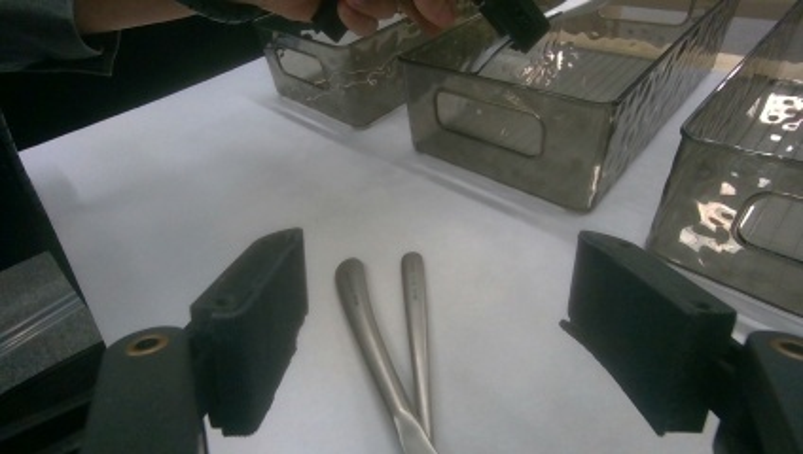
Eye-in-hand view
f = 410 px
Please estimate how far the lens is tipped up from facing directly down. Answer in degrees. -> ~47 deg.
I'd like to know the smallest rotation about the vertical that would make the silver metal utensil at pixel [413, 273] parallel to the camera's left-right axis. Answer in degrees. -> ~88 deg.
